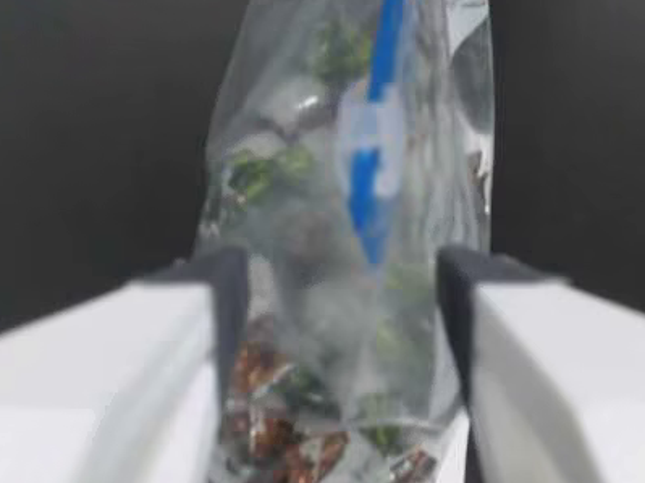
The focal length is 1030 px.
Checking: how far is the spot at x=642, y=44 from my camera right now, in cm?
Looks like 34.1 cm.

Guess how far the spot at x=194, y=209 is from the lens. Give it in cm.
It's 27.9 cm away.

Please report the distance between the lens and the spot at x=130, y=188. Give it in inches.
It's roughly 11.1 in from the lens.

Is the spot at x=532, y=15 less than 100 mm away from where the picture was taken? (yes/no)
no

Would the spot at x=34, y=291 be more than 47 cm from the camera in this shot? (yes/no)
no

